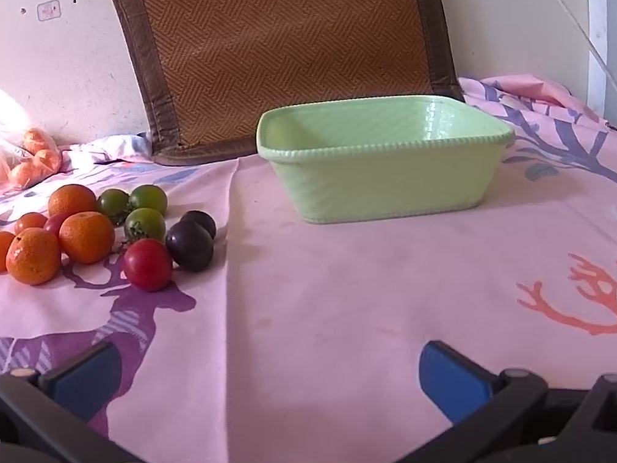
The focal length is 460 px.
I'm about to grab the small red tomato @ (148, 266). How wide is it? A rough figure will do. 0.03 metres
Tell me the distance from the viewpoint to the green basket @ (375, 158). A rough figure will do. 0.25 metres
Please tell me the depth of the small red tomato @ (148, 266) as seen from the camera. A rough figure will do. 0.24 metres
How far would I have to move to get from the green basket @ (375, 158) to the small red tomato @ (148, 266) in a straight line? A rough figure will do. 0.14 metres
